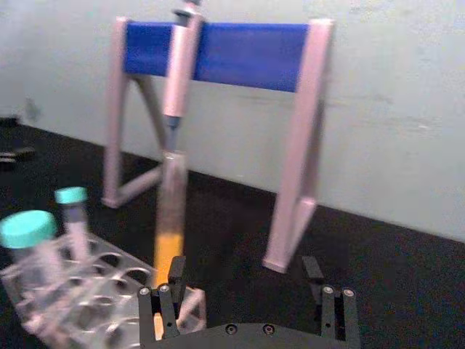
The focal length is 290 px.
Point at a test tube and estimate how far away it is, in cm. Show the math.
Pixel: (71, 198)
Endpoints: (70, 187), (74, 259)
Apparent span = sqrt((74 - 70)^2 + (259 - 187)^2) = 72 px
Physical span ≈ 7.0 cm
Depth = focal length * physical span / apparent span = 290 * 7.0 / 72 = 28.2 cm
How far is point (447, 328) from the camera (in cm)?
28.3
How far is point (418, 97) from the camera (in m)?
0.360
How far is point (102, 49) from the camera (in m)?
0.575
